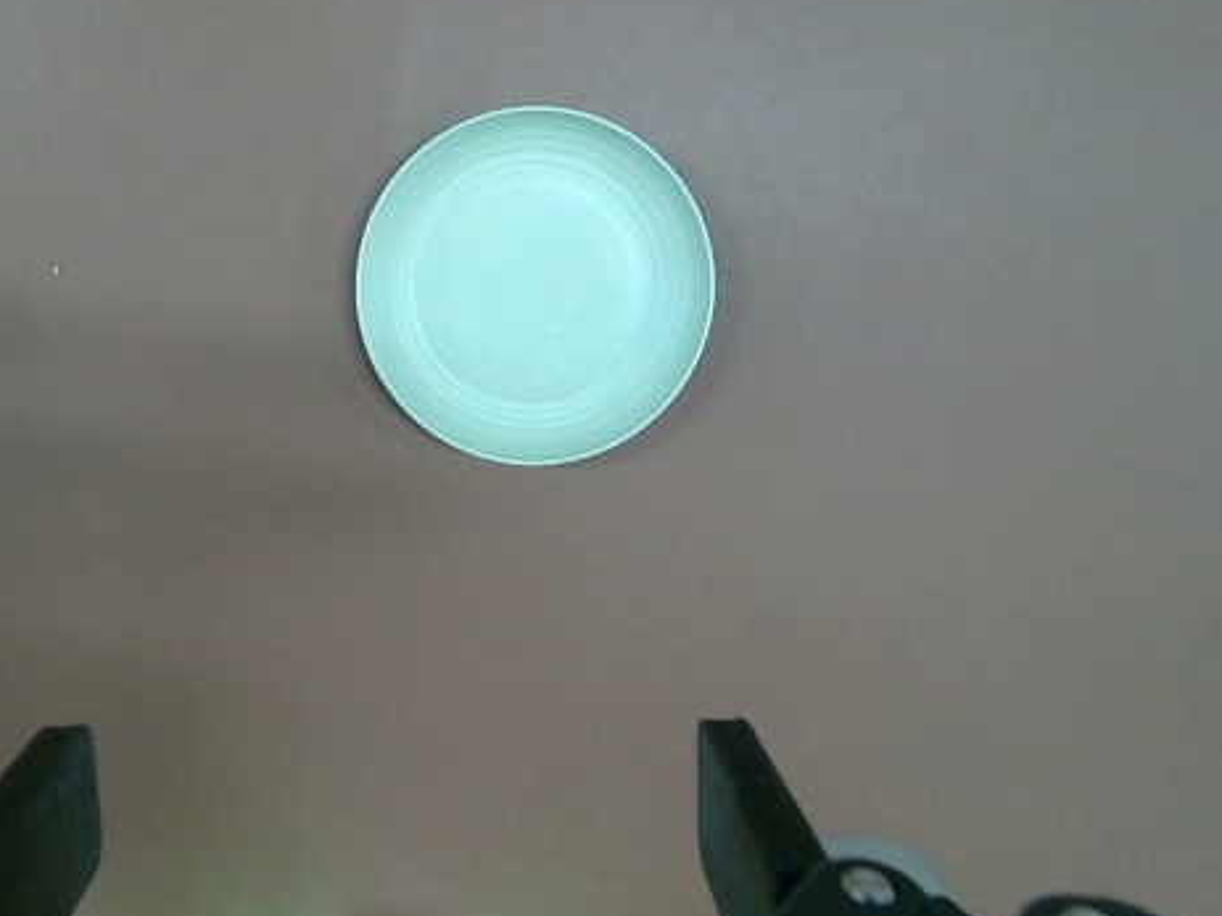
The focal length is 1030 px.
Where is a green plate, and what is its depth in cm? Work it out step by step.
Pixel: (534, 286)
Edges: (407, 415), (662, 159)
Size in the image = √((662 − 407)² + (415 − 159)²) = 361 px
Actual size ≈ 22.6 cm
Distance = focal length × actual size ÷ size in the image = 1030 × 22.6 ÷ 361 = 64.5 cm
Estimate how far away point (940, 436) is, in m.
0.664
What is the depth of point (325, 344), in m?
0.671
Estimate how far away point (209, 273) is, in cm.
66.7
